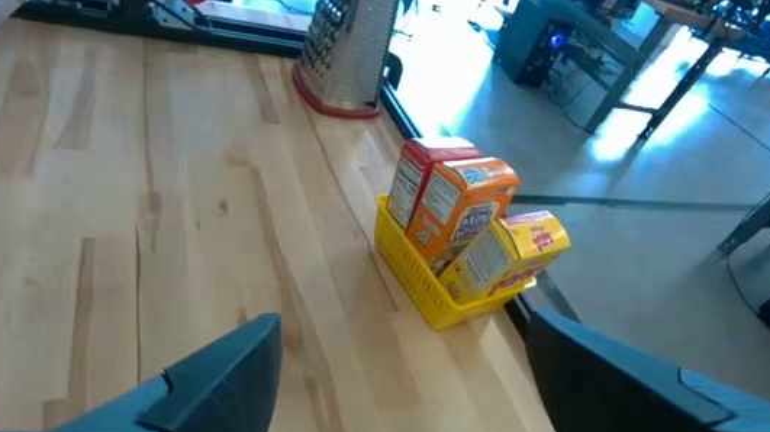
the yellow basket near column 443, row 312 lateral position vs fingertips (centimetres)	right 5.6
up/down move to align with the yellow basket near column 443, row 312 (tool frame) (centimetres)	down 14.8
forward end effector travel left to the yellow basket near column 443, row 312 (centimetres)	29.6
